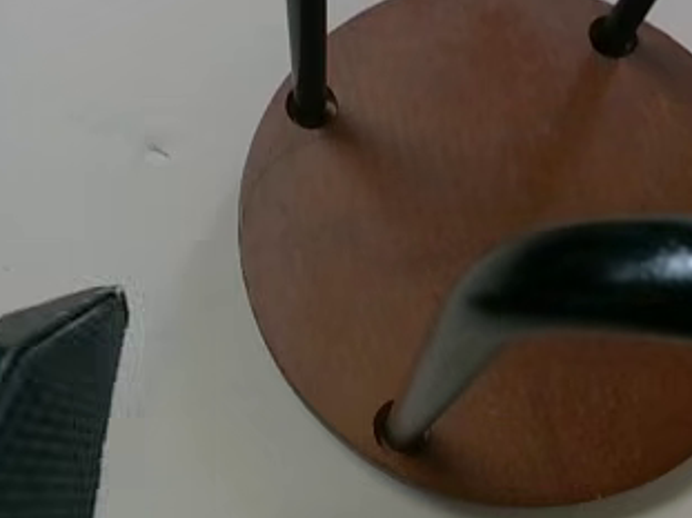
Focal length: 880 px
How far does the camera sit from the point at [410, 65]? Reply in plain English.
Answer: The depth of the point at [410, 65] is 183 mm.
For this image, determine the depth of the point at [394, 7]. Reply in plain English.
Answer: The distance between the lens and the point at [394, 7] is 188 mm.
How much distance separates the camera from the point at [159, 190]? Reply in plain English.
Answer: From the viewpoint of this photo, the point at [159, 190] is 175 mm away.
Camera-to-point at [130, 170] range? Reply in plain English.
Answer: The camera is separated from the point at [130, 170] by 176 mm.
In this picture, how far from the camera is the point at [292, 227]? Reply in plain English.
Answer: The z-distance from the camera to the point at [292, 227] is 171 mm.
